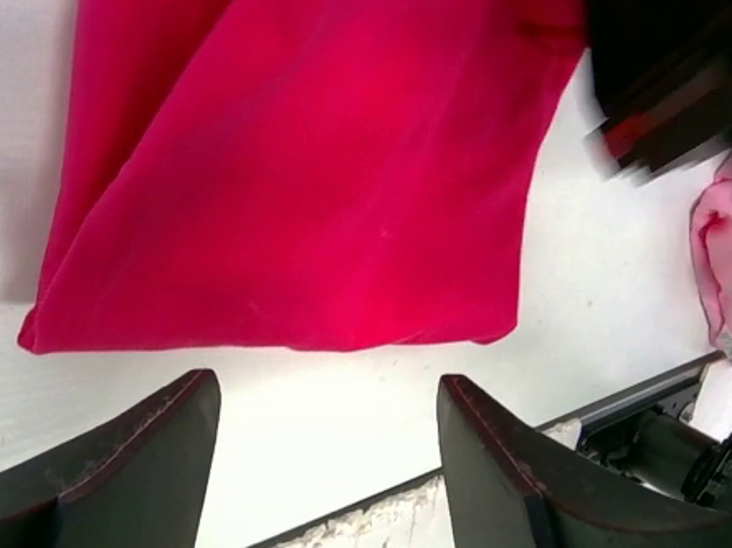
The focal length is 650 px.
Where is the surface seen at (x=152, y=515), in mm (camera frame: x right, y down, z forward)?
(-35, 40, 102)

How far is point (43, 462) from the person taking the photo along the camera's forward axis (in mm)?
90

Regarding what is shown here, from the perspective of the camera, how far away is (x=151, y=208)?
0.206m

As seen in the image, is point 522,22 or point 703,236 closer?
point 522,22

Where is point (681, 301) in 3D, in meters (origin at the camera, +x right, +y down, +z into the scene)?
(0.261, 0.023, 0.538)

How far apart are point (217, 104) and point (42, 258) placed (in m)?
0.076

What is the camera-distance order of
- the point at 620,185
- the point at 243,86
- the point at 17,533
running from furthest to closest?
the point at 620,185 > the point at 243,86 > the point at 17,533

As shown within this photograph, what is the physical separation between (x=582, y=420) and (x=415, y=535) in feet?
0.570

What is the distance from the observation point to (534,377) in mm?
434

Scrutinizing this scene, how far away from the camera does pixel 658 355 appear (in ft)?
1.804

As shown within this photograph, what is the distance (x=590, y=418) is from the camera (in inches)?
19.96

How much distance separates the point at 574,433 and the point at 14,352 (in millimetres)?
410

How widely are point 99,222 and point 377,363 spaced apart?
0.174 meters

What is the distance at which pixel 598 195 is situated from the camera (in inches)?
15.99

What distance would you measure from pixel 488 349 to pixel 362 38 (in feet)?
0.690

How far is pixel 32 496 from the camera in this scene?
76 millimetres

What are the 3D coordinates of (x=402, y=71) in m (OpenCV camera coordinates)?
(0.014, -0.079, 0.257)

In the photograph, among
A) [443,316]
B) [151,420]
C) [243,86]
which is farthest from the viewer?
[443,316]

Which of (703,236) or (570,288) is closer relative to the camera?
(570,288)

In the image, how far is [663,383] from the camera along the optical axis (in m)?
0.575

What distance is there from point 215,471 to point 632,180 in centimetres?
31.5

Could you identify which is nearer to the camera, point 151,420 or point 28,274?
point 151,420

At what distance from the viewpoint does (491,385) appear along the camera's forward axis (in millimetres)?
406
